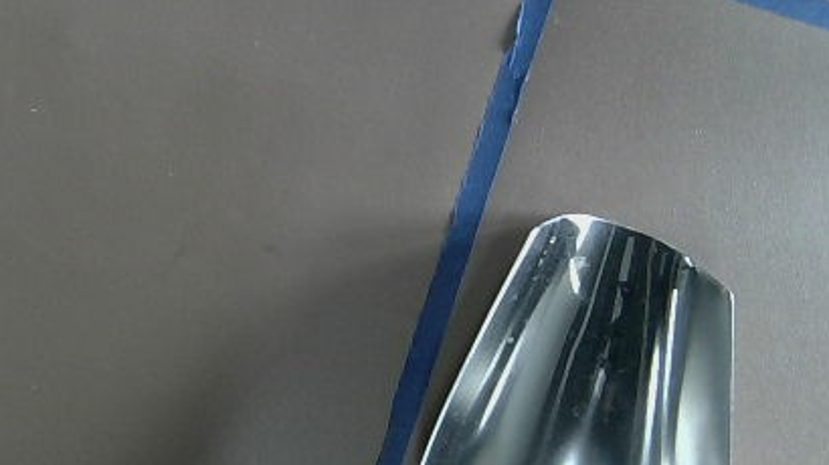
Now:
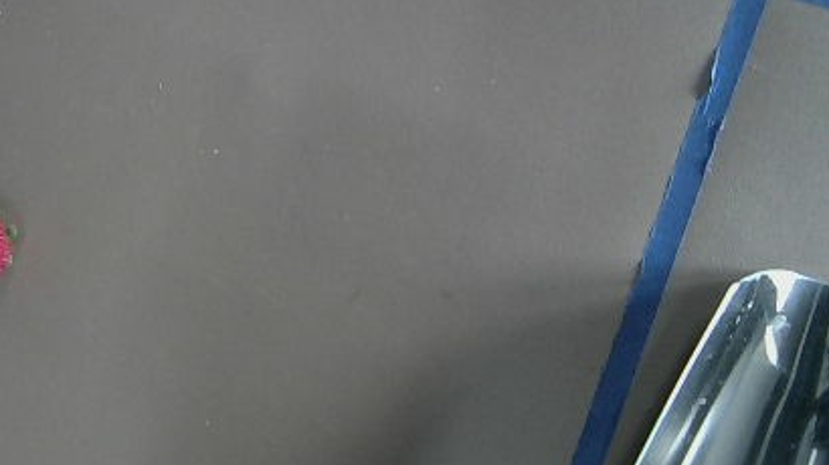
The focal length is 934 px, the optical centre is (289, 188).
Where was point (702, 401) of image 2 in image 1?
[508, 339]
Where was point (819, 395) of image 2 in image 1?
[613, 326]
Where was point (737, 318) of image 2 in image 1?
[539, 260]
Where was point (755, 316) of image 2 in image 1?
[556, 257]
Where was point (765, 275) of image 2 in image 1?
[565, 219]
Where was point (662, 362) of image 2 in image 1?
[474, 305]
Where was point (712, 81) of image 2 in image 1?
[518, 35]
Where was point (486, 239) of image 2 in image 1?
[307, 192]
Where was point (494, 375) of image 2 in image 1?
[318, 324]
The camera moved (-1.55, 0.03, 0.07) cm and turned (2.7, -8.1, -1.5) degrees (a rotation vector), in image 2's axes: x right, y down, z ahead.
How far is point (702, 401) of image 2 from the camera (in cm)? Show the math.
Match in image 1: (508, 339)
Lens distortion: small
Without the rotation = (508, 339) rotated by (-2.7, 8.1, 1.5) degrees = (651, 400)
Disparity in x = 651 - 702 = -51 px
Pixels from centre = 651 - 289 = 362 px
Depth = (focal length * move right - pixels from centre * move ahead) / disparity = (934 * (-1.55) - 362 * 0.07) / (-51) = (-1447.7 - 25.34) / (-51) = -1473.04 / (-51) = 28.9 cm
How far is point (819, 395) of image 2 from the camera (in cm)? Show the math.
Match in image 1: (613, 326)
Lens distortion: small
Without the rotation = (613, 326) rotated by (-2.7, 8.1, 1.5) degrees = (769, 392)
Disparity in x = 769 - 819 = -50 px
Pixels from centre = 769 - 289 = 480 px
Depth = (focal length * move right - pixels from centre * move ahead) / disparity = (934 * (-1.55) - 480 * 0.07) / (-50) = (-1447.7 - 33.6) / (-50) = -1481.3 / (-50) = 29.6 cm
